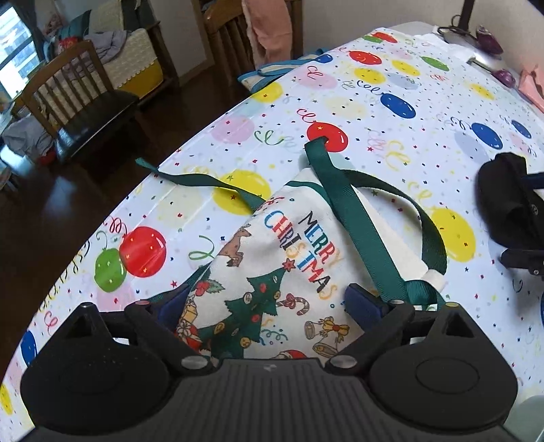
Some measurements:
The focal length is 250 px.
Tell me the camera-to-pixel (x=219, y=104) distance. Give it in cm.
136.9 cm
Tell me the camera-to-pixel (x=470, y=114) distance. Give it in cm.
22.6 cm
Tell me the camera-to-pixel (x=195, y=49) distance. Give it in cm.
143.6 cm
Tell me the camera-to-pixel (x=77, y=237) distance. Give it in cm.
107.1 cm
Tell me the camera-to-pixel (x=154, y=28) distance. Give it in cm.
104.9 cm
